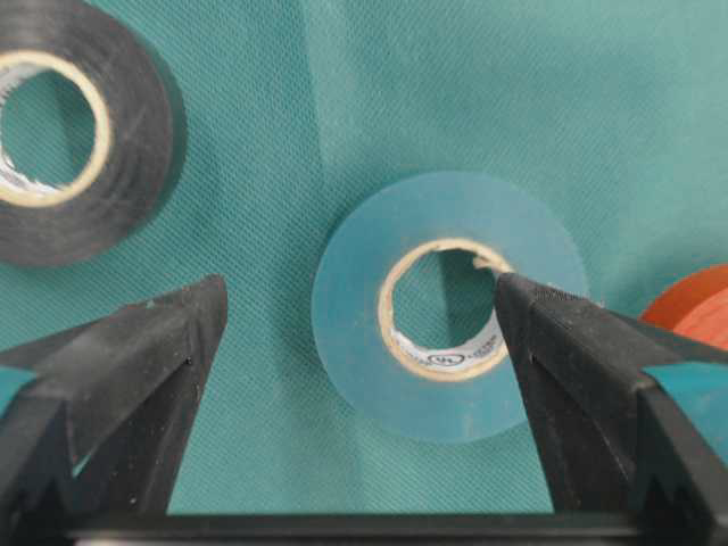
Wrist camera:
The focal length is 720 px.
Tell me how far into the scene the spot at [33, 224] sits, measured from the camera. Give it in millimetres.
179 millimetres

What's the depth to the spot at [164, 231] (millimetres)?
199 millimetres

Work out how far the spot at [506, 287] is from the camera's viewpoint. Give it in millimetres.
157 millimetres

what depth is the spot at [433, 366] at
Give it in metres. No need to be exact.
0.19 metres

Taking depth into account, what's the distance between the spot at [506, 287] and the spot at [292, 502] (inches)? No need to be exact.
4 inches

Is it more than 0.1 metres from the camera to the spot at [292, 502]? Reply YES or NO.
YES

